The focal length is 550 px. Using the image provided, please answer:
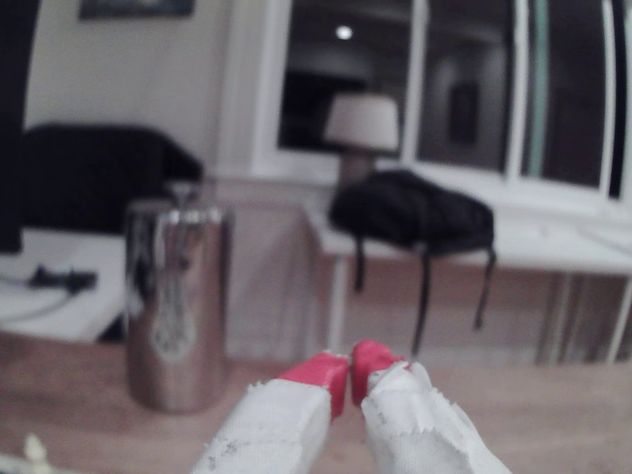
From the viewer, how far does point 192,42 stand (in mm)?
1427

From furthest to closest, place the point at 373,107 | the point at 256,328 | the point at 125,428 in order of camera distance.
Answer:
the point at 256,328 > the point at 373,107 > the point at 125,428

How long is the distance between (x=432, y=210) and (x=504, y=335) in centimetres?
74.6

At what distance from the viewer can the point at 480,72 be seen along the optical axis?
1.507 metres

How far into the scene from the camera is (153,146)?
1.380 m

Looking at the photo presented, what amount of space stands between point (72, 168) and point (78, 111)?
21.0 cm

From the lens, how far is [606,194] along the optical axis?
161.7 centimetres

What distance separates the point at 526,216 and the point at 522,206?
3.3 centimetres

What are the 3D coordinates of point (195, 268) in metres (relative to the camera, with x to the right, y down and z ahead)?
(-0.105, 0.028, 0.465)

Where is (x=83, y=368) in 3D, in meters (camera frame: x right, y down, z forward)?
(-0.251, 0.142, 0.524)

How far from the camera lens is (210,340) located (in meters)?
0.486

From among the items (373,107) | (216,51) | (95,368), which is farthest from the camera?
(216,51)

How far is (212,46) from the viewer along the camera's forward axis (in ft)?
4.707

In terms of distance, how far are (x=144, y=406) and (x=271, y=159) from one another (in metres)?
1.123

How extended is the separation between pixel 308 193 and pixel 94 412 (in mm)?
1080

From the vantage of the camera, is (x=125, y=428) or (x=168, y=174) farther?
(x=168, y=174)

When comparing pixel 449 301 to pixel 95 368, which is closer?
pixel 95 368

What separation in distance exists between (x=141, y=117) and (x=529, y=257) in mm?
1104

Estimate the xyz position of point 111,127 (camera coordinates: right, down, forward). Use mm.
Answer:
(-544, -297, 1340)

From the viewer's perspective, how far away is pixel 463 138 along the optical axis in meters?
1.554

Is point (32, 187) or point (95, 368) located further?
point (32, 187)

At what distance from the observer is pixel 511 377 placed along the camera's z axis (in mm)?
608

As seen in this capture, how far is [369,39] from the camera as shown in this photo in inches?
58.07
